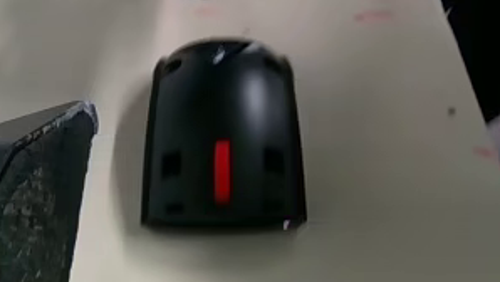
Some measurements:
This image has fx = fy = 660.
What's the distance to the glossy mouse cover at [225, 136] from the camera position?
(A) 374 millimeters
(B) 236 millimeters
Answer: (B)
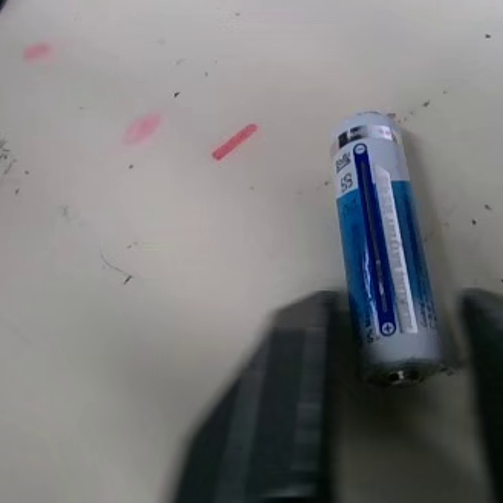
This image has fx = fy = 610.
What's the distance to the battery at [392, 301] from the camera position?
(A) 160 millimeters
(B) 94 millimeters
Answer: (B)
